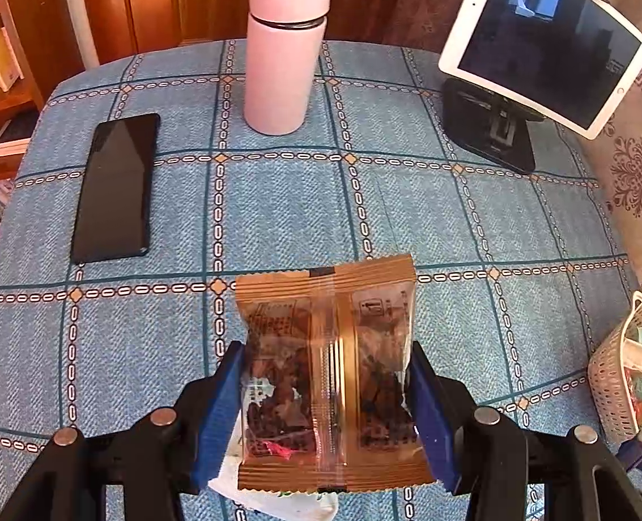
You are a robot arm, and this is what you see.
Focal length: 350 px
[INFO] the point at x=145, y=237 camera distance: 26.3 cm.
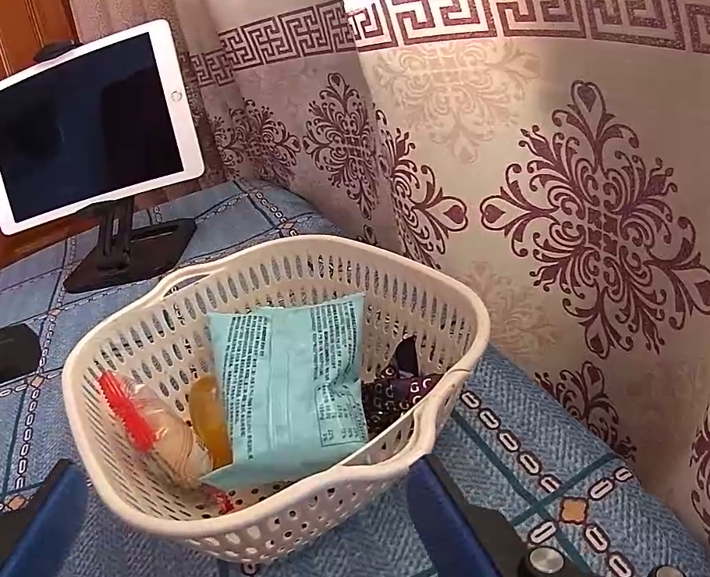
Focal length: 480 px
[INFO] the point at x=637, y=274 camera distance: 20.9 cm.
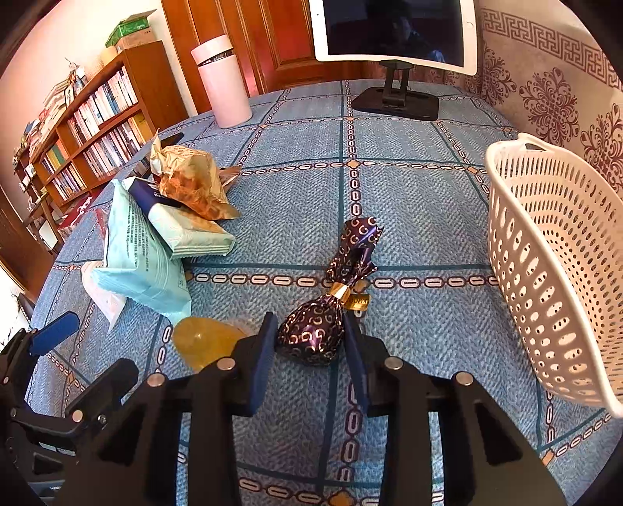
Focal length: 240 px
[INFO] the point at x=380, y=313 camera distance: 12.7 cm.
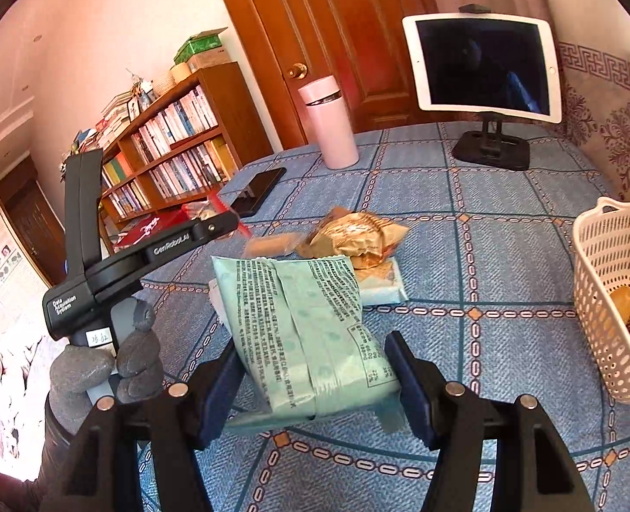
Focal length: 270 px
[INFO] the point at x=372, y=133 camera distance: 56.1 cm.
